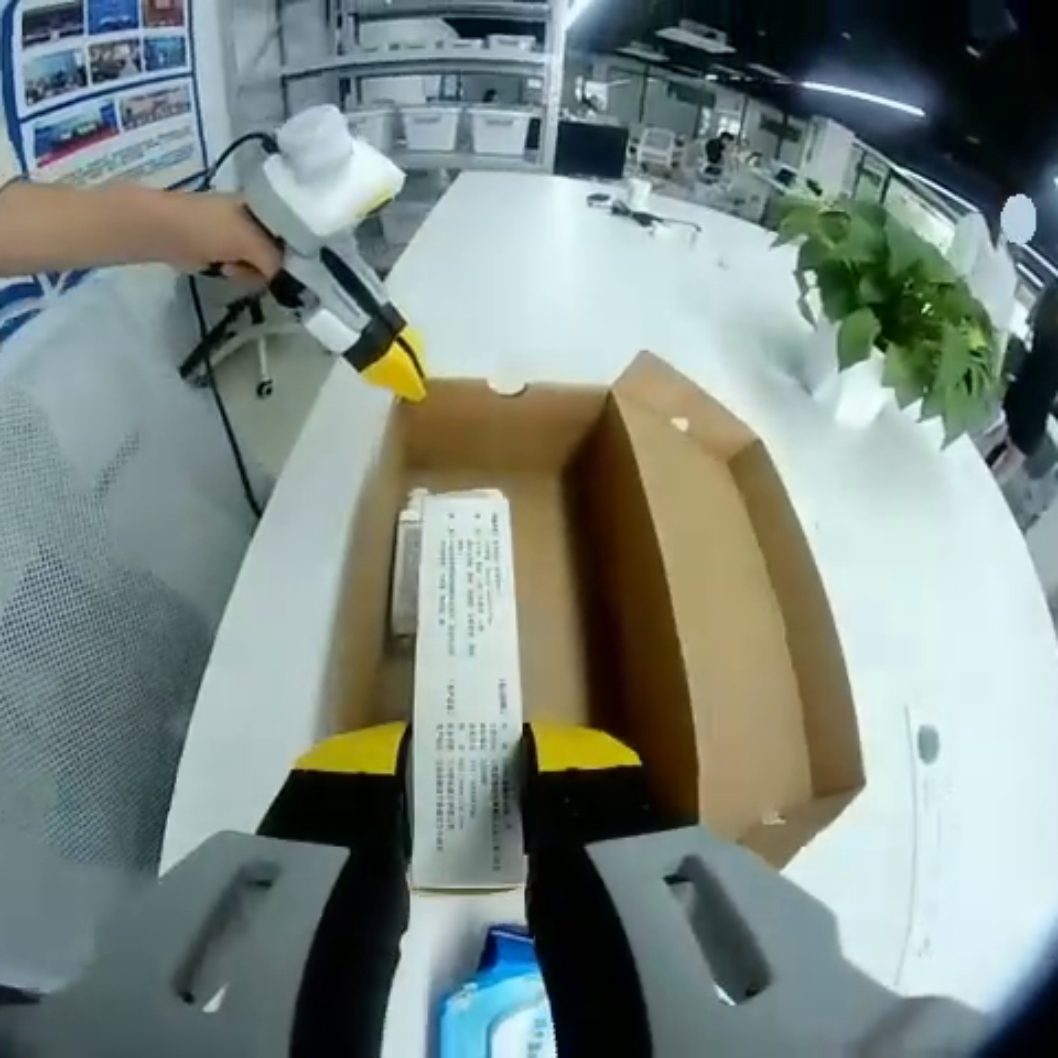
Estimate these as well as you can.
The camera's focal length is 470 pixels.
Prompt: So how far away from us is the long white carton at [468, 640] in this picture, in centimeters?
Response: Roughly 12.3 centimeters from the viewpoint.

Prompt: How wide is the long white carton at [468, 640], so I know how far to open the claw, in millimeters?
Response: Just about 28 millimeters.

